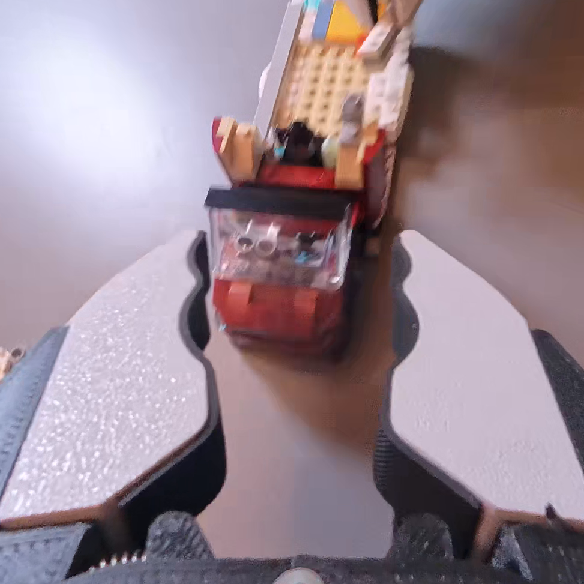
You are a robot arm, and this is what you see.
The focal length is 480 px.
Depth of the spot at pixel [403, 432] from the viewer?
7.3 cm
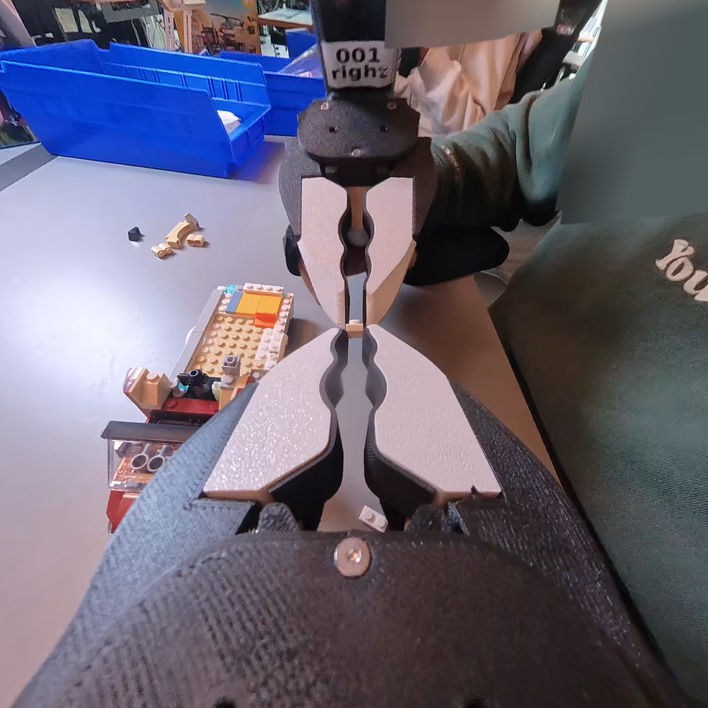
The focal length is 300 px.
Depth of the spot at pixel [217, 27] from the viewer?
97.9 cm
